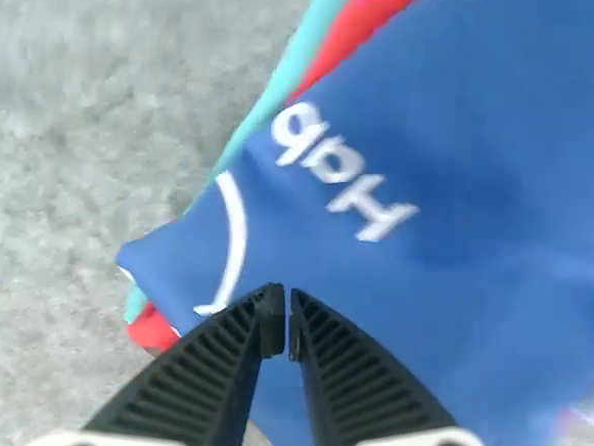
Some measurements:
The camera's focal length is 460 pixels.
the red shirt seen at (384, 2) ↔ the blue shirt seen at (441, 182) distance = 6.4 centimetres.
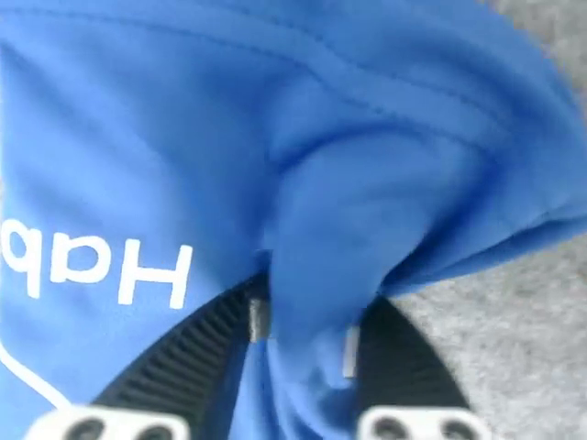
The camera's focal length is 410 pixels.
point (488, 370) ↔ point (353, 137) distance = 7.8 centimetres.
